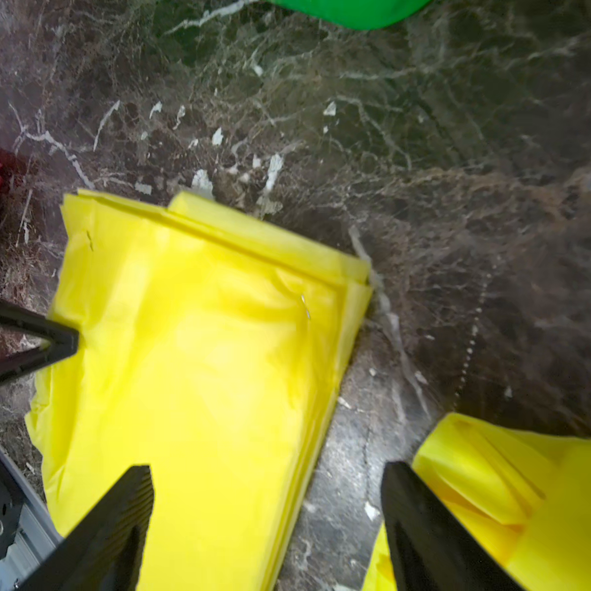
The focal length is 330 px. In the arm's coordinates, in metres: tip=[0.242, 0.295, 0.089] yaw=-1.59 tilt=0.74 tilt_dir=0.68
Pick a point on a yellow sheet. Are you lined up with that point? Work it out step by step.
Yellow sheet: at (577, 540)
Spot straight below the gripper: (342, 419)
Gap right in the image ≈ 0.079 m
Gap up in the image ≈ -0.016 m
Image right, in the arm's axes = (cos(yaw), sin(yaw)) = (cos(-1.59), sin(-1.59)) = (-0.019, -1.000)
Image up, in the arm's axes = (-sin(yaw), cos(yaw)) = (1.000, -0.019)
Move = gap right × image right + gap up × image up = 0.079 × (-0.019, -1.000) + (-0.016) × (1.000, -0.019) = (-0.018, -0.079) m
New position = tip + move = (0.242, 0.295) + (-0.018, -0.079) = (0.224, 0.216) m
Distance to move = √((-0.018)² + (-0.079)²) = 0.081 m
Lined up (within 0.02 m)? 0.081 ≥ 0.02, so no
